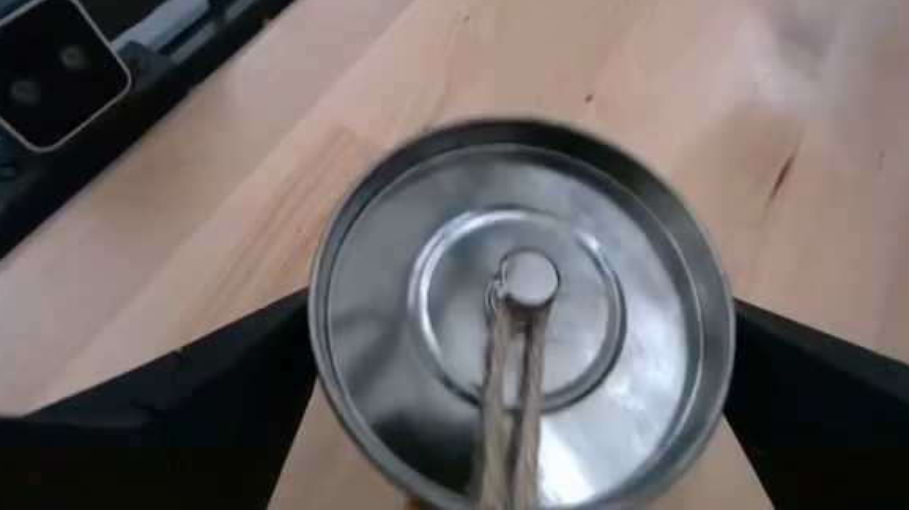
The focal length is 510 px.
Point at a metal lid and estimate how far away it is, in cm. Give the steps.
Pixel: (526, 284)
Edges: (311, 314), (731, 314)
Size in pixels = 731 - 311 = 420 px
Actual size: about 7.0 cm
Distance = focal length * actual size / size in pixels = 510 * 7.0 / 420 = 8.5 cm
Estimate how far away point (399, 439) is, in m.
0.076
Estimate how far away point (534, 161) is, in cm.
10.0
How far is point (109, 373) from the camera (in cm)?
15.9
